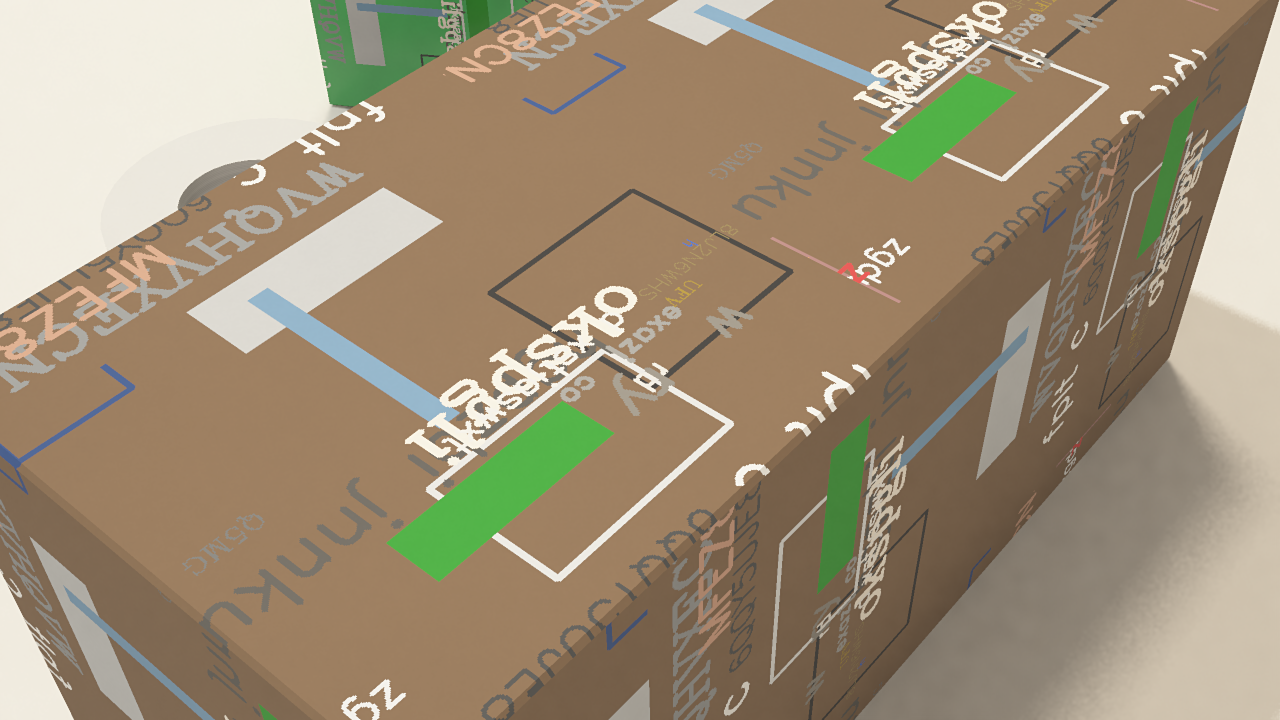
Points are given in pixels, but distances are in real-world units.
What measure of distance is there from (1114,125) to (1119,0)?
0.132ft

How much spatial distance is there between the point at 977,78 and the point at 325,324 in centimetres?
11.9

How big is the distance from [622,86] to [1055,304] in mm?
83

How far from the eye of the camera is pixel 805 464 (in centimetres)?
20.4

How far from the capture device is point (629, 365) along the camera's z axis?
0.687ft

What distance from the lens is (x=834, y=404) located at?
204mm

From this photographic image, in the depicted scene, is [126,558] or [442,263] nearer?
[126,558]

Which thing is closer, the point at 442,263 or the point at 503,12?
the point at 442,263

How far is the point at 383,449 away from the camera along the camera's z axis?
0.652ft

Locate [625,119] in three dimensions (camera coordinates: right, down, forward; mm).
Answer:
(-2, -40, 252)

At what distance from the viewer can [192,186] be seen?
14.65 inches

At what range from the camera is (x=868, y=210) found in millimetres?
233

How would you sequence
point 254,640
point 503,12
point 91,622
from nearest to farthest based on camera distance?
point 254,640, point 91,622, point 503,12

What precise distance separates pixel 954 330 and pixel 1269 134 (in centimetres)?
22.8

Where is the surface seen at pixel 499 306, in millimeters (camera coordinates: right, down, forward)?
(-20, -8, 219)

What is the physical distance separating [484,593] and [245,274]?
72 millimetres

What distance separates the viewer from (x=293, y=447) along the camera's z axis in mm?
199

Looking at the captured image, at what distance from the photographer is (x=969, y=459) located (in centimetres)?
26.2

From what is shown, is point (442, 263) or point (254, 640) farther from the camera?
point (442, 263)

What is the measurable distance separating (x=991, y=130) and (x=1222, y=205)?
16.7 cm

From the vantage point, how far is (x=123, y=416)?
0.20 metres

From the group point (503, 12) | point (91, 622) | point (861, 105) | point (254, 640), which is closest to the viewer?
point (254, 640)

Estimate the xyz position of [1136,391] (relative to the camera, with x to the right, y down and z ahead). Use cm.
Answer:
(11.0, 0.7, 33.7)
